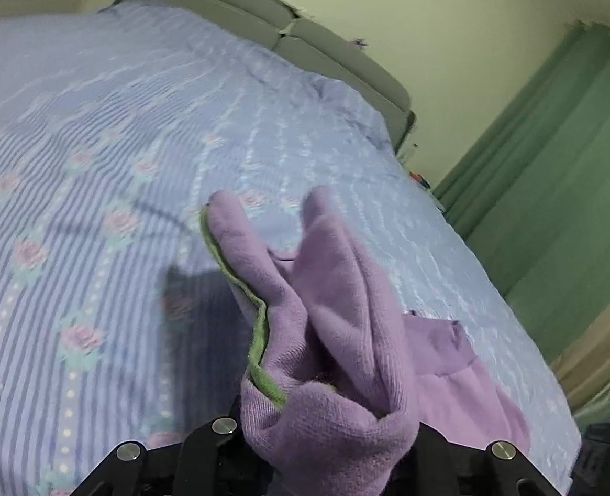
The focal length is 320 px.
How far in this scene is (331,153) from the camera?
65.4 centimetres

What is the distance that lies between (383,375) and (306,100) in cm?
114.8

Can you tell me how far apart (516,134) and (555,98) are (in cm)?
43.2

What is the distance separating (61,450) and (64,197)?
15.8 centimetres

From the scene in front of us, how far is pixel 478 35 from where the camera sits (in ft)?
5.323

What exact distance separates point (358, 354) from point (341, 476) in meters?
0.033

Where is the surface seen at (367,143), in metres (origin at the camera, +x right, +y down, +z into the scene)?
(0.209, -0.362, 1.053)

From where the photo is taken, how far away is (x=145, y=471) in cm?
5.9

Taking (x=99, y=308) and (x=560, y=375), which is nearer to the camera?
(x=99, y=308)

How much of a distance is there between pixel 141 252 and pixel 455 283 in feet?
1.709

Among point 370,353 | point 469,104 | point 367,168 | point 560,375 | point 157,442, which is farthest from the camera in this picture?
point 469,104

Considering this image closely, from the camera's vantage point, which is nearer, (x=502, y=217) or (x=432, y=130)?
(x=502, y=217)

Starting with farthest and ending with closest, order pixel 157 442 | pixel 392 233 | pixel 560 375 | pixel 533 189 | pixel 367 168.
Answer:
1. pixel 533 189
2. pixel 560 375
3. pixel 367 168
4. pixel 392 233
5. pixel 157 442

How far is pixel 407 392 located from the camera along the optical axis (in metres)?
0.070

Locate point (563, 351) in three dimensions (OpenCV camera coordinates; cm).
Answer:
(121.9, 44.7, 109.5)

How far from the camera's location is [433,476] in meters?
0.055

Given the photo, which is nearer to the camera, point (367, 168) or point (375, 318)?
point (375, 318)

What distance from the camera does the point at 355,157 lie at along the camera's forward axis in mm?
778

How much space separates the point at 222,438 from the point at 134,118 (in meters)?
0.346

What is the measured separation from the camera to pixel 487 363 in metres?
0.377

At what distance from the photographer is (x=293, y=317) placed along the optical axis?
10.2 cm

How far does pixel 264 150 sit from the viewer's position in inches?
17.11

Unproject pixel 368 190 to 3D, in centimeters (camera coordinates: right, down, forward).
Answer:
(11.9, -11.1, 60.0)
